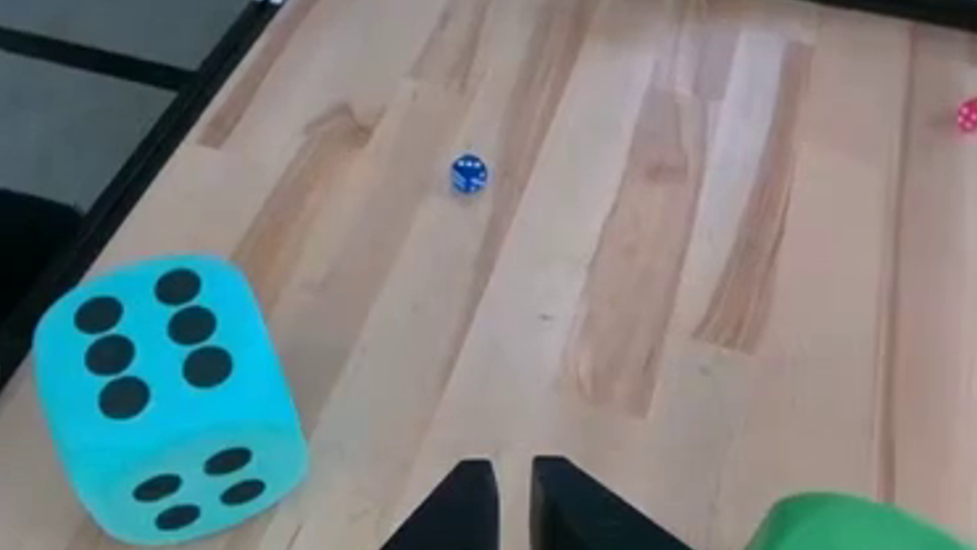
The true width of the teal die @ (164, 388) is 3.0 in.
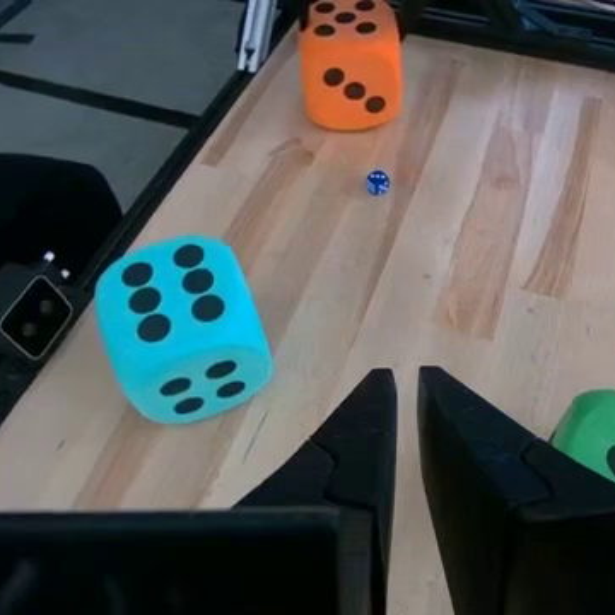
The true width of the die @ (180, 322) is 3.1 in.
